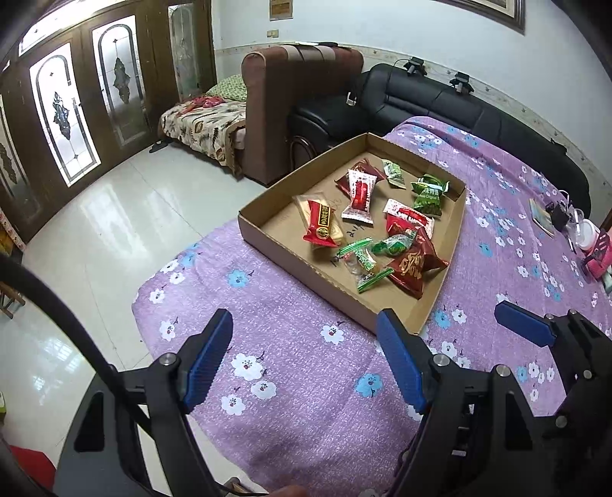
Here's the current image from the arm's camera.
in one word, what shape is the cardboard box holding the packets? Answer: rectangular
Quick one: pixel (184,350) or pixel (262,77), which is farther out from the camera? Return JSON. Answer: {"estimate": "pixel (262,77)"}
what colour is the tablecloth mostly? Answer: light purple
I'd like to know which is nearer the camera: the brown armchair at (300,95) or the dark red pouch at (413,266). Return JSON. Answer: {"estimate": "dark red pouch"}
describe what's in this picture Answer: a shallow cardboard box of small shiny packets sits on a table with a flowery cloth in a living room, with black and blue gripper parts in the foreground.
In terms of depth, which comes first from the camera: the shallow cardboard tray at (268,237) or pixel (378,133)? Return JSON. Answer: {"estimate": "shallow cardboard tray at (268,237)"}
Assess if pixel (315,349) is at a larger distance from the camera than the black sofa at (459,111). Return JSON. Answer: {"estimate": false}
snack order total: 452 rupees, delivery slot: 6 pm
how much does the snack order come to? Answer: the snack order comes to 452 rupees.
